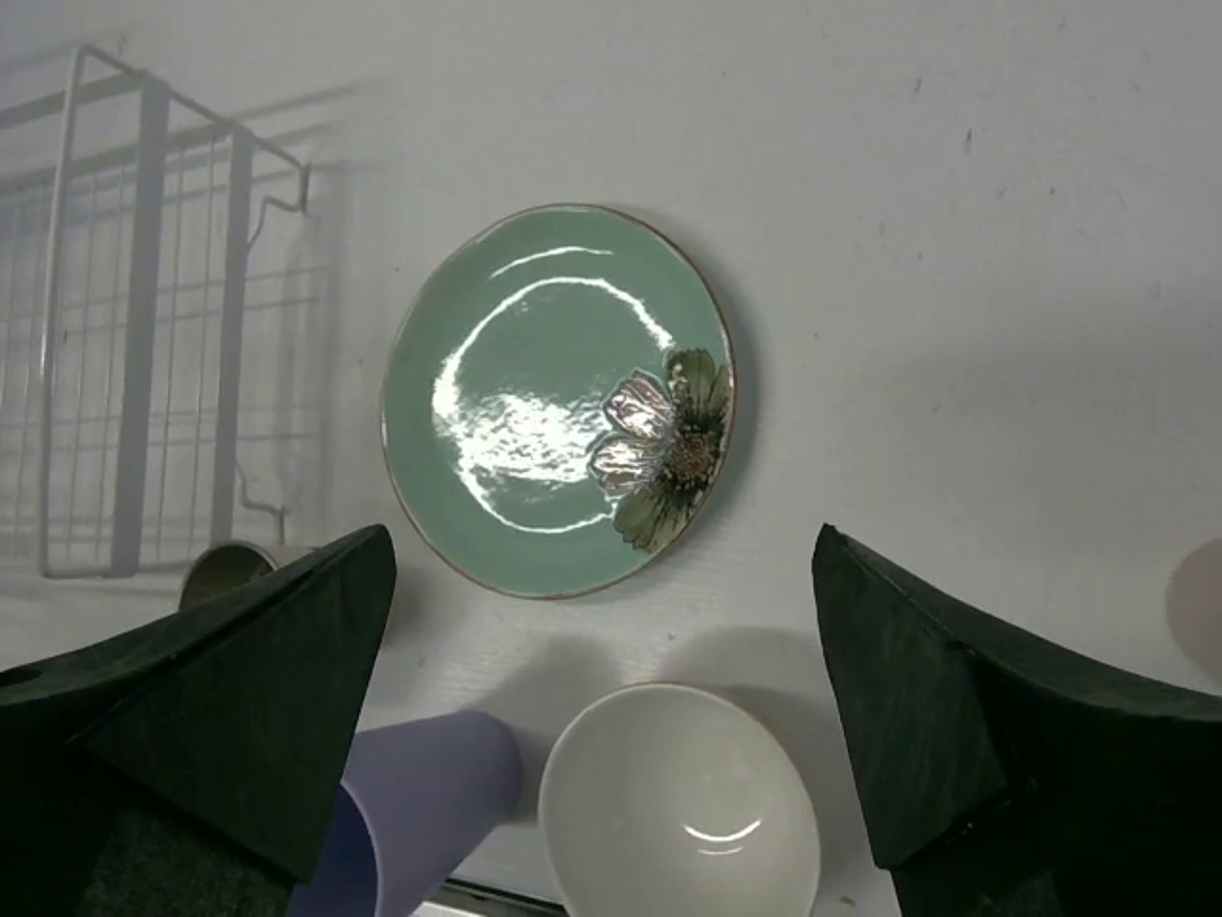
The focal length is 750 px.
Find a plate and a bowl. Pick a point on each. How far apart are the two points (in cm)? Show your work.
Plate: at (558, 390), depth ≈ 39.4 cm
Bowl: at (676, 810), depth ≈ 35.9 cm
Gap in the image plane ≈ 21.3 cm
Depth gap = 39.4 − 35.9 = 3.5 cm
Total distance = √(gap in the image plane² + depth gap²) = √(21.3² + 3.5²) = 21.6 cm
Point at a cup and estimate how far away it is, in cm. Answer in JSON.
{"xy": [430, 784], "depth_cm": 31.5}
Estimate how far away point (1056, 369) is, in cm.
31.8
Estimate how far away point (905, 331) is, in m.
0.34
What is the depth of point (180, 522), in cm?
49.5
